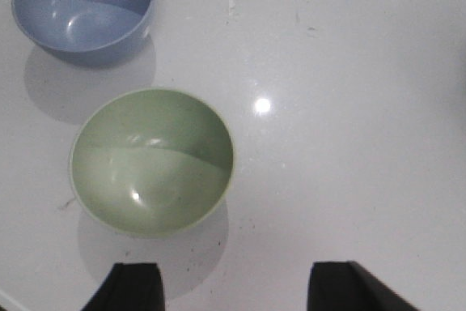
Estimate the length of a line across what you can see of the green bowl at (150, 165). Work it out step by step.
True size ≈ 13.1 cm
Edges: (69, 163), (232, 163)
Apparent size = 232 - 69 = 163 px
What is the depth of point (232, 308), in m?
0.338
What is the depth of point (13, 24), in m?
0.438
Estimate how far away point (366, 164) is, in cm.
38.4
